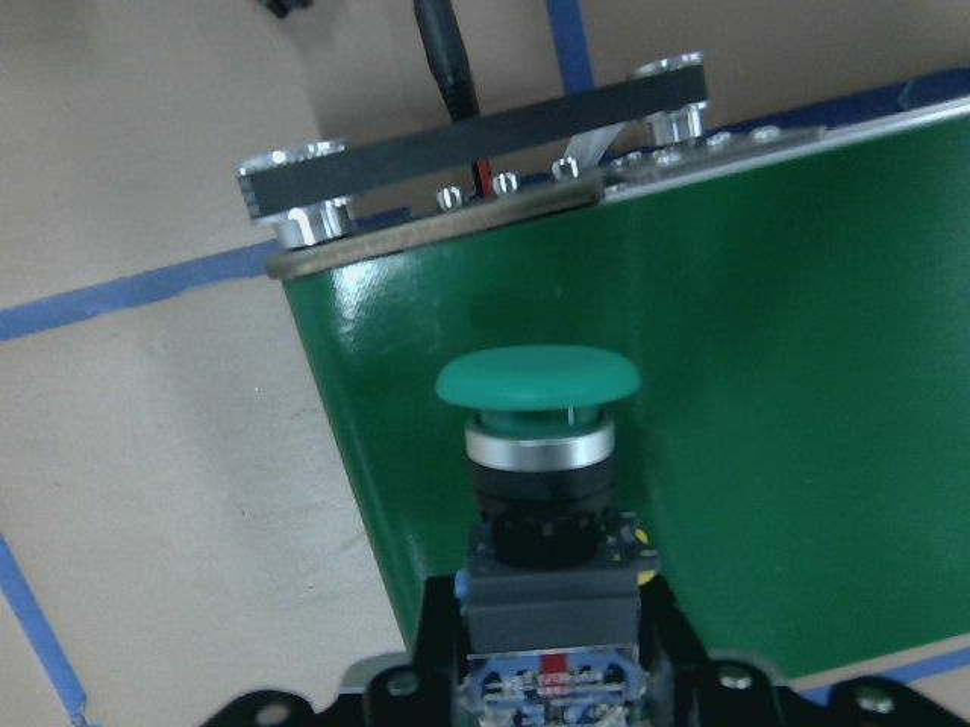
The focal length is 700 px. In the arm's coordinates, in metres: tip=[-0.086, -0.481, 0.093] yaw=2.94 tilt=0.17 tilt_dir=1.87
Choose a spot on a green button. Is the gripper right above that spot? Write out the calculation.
Green button: pixel (517, 377)
Where the gripper would land: (543, 618)
Offset right in the picture ≈ -0.008 m
Offset up in the picture ≈ 0.065 m
Picture right, in the arm's axes = (cos(yaw), sin(yaw)) = (cos(2.94), sin(2.94)) = (-0.980, 0.200)
Picture up, in the arm's axes = (-sin(yaw), cos(yaw)) = (-0.200, -0.980)
Move = offset right × picture right + offset up × picture up = -0.008 × (-0.980, 0.200) + 0.065 × (-0.200, -0.980) = (-0.005, -0.065) m
New position = tip + move = (-0.086, -0.481) + (-0.005, -0.065) = (-0.091, -0.546) m
Distance to move = √((-0.005)² + (-0.065)²) = 0.065 m
Lined up (within 0.02 m)? 0.065 ≥ 0.02, so no
